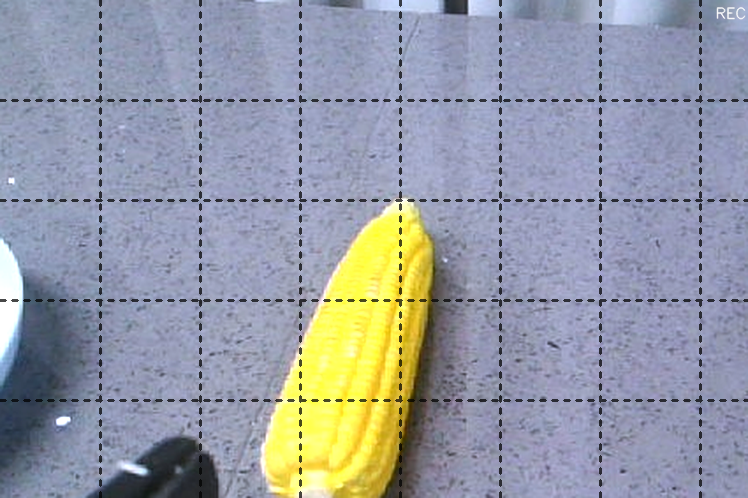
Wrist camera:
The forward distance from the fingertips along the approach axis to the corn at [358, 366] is 19.4 centimetres.
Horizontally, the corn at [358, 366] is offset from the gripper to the left.
